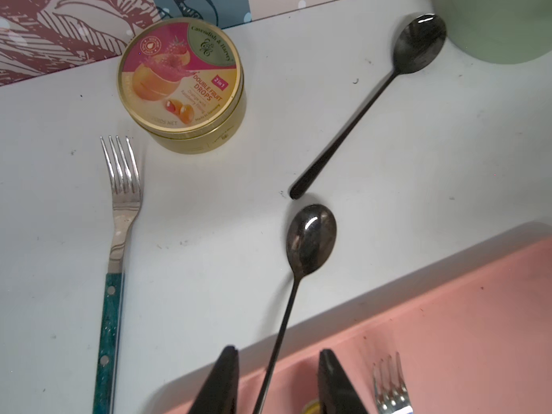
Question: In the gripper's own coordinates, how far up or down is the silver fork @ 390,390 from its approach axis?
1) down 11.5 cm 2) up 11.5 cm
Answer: 1)

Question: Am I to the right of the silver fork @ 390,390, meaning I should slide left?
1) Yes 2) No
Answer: 2)

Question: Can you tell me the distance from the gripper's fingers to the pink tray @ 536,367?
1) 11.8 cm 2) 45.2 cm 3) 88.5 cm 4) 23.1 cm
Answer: 4)

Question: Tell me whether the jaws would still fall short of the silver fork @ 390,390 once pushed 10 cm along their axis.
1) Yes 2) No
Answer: 2)

